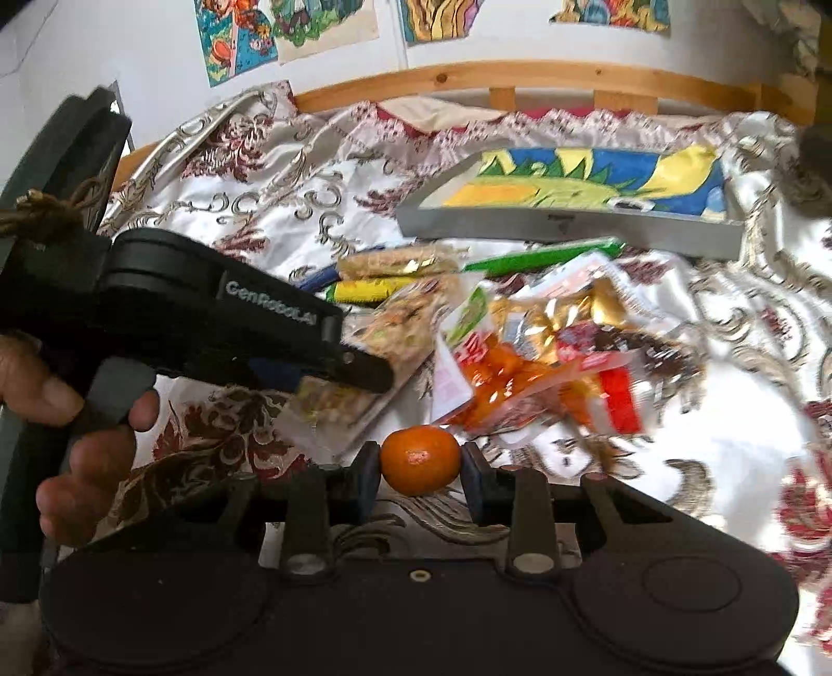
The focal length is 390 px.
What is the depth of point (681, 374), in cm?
19.0
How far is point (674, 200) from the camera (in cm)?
35.0
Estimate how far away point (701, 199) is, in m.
0.327
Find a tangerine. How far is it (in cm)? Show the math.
Position in the image: (420, 458)
Opposite edges: (413, 427), (428, 493)
Apparent span = sqrt((428 - 413)**2 + (493 - 427)**2) = 68 px
Physical span ~ 2.3 cm
Depth = focal length * physical span / apparent span = 390 * 2.3 / 68 = 13.2 cm
